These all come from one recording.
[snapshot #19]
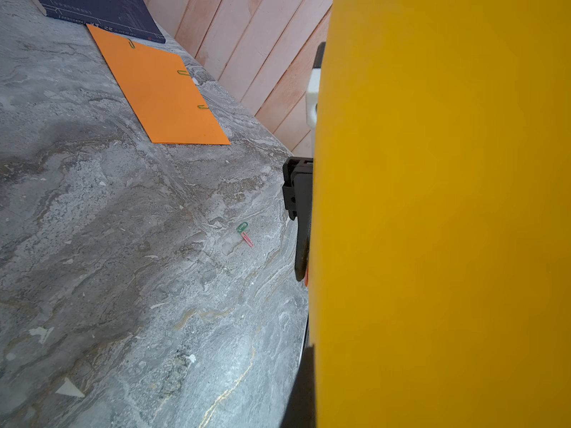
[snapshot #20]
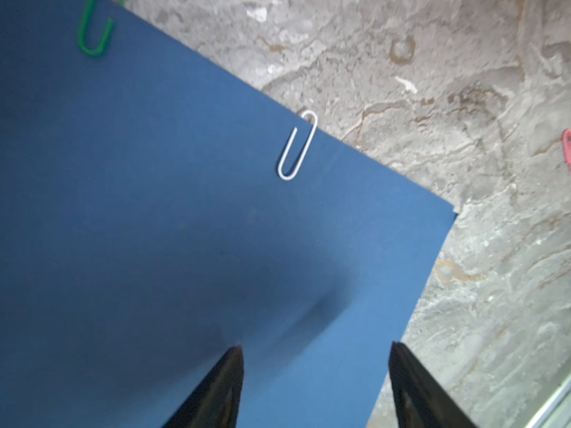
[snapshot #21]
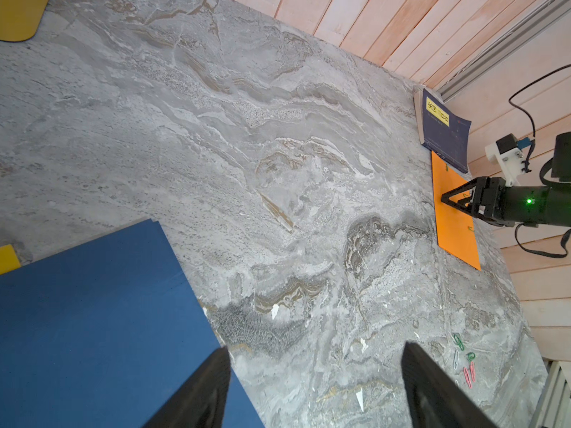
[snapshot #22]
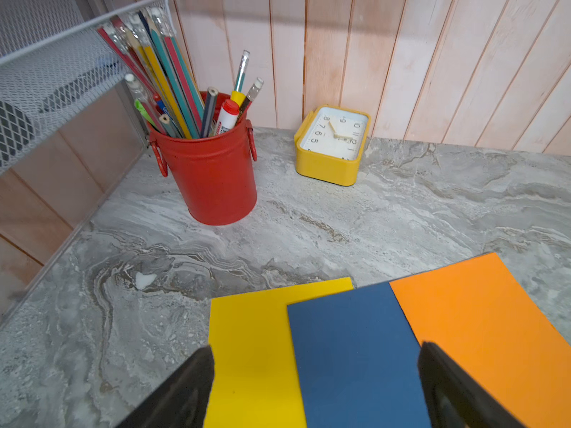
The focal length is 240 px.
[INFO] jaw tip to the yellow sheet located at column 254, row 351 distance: 5.8 inches
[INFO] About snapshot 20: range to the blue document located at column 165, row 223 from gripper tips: 2.9 inches
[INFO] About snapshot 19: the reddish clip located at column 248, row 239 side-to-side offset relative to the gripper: left 4.2 inches
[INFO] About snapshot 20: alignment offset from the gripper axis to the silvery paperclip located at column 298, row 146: left 0.3 inches and up 2.7 inches
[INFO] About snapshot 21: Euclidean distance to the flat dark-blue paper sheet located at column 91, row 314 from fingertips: 6.3 inches
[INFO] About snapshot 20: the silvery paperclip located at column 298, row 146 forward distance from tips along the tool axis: 1.5 inches
